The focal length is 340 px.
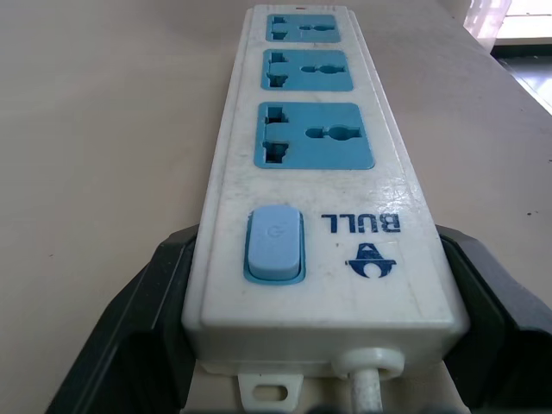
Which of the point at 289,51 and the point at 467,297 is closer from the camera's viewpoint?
the point at 467,297

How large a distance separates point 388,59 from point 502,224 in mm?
121

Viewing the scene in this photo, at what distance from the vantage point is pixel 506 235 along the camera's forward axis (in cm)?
11.4

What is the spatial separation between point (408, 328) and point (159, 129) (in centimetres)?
12.7

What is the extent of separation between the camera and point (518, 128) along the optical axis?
155 millimetres

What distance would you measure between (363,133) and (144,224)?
7.7 cm

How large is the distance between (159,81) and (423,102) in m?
0.132

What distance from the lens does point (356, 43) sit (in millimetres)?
147

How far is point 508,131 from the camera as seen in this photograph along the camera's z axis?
15.3cm

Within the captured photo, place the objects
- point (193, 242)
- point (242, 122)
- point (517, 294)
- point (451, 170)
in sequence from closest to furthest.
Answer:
point (517, 294)
point (193, 242)
point (242, 122)
point (451, 170)

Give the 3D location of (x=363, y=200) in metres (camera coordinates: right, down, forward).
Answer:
(0.021, -0.002, 0.083)

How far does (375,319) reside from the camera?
0.063 meters

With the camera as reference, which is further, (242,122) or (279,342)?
(242,122)

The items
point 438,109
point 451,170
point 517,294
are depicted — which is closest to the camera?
point 517,294

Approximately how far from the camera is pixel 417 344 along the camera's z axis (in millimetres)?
67

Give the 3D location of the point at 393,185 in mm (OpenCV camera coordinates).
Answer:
(30, -6, 87)

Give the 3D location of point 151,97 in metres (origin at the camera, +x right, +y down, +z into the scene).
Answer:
(-0.060, -0.053, 0.163)

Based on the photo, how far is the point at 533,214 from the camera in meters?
0.120

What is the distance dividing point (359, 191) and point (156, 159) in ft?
0.284

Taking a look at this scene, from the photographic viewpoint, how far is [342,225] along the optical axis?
78mm

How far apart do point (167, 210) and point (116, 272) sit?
0.027 metres

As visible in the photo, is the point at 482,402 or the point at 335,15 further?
the point at 335,15

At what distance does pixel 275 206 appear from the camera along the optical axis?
0.078 meters
